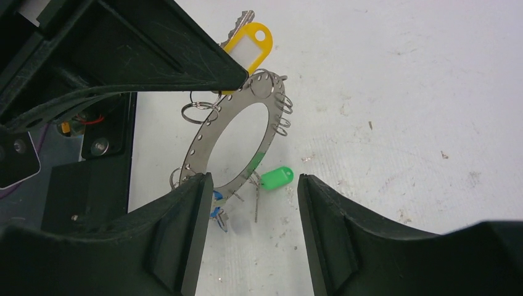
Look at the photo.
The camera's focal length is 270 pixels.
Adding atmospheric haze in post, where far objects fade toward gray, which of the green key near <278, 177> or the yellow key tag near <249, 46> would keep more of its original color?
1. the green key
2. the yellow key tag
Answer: 2
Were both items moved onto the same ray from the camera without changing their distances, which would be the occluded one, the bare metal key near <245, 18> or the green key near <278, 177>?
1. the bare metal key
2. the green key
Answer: 2
